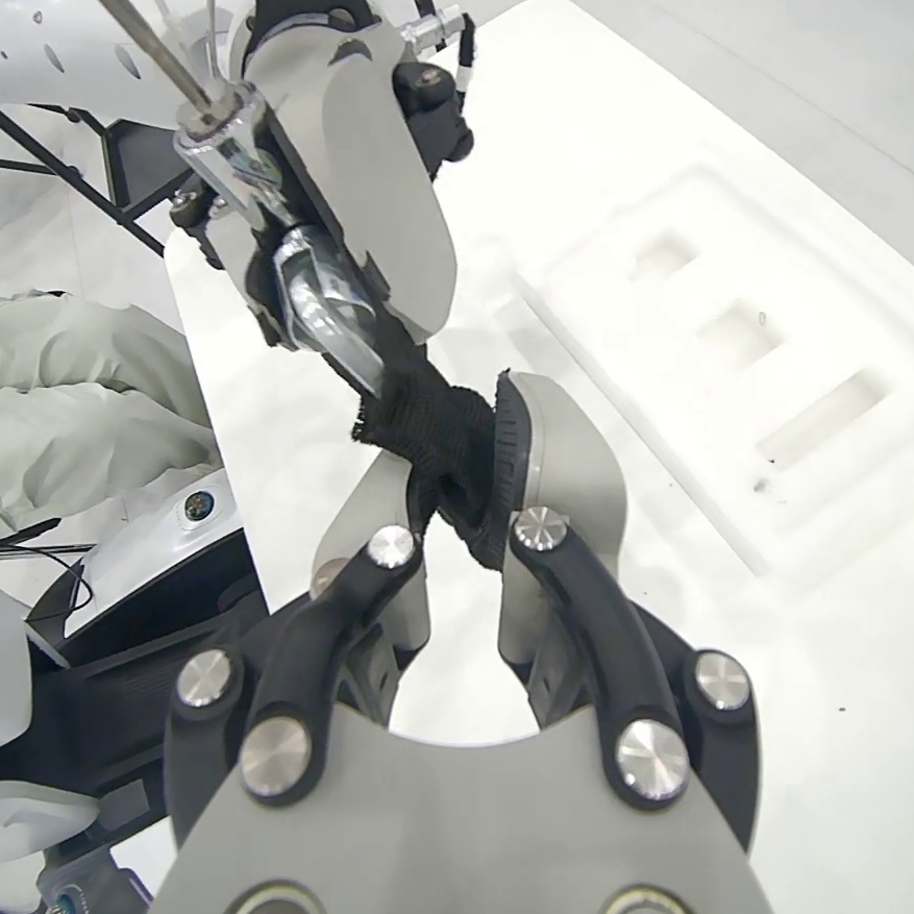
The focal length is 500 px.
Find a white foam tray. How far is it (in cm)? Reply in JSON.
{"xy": [879, 510], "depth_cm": 33.4}
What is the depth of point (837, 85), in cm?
101.9
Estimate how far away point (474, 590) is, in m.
0.387
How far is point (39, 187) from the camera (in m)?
1.708
